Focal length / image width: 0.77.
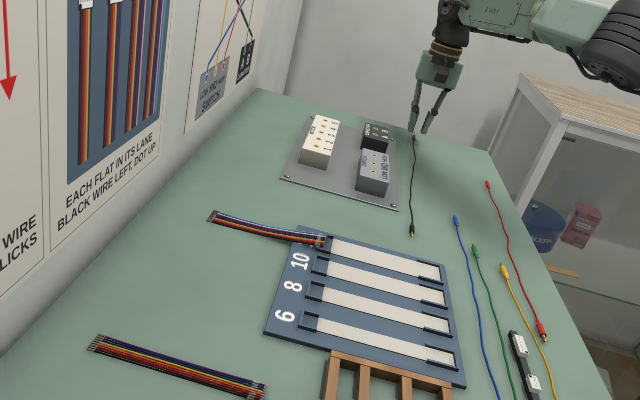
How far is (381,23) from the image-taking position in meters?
1.56

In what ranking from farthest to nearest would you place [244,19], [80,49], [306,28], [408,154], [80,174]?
[306,28] > [408,154] > [244,19] > [80,174] > [80,49]

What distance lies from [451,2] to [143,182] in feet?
2.16

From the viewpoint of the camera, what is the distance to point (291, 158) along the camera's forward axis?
847 mm

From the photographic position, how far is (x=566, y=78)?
1.57 meters

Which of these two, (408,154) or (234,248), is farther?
(408,154)

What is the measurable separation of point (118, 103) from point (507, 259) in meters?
0.57

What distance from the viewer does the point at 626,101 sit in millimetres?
1575

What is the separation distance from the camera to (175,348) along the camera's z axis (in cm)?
43.9

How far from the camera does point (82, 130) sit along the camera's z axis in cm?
42.3

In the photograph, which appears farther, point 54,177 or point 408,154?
point 408,154

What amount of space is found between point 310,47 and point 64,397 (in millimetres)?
1413

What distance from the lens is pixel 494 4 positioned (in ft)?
2.73

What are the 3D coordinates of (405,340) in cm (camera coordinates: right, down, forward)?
(8.9, 14.6, 51.3)

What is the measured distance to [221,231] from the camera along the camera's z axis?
2.014ft

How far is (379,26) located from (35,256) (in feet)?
4.50

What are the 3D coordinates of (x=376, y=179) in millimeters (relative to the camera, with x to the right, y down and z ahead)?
(90, -33, 784)

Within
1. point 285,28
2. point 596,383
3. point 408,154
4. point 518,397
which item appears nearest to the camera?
point 518,397

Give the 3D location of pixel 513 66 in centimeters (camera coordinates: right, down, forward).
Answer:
(61.6, -42.5, 156.9)

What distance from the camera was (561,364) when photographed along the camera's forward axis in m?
0.55

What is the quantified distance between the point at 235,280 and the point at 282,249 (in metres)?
0.09

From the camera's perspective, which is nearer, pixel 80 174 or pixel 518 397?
pixel 80 174

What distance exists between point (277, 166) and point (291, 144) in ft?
0.36
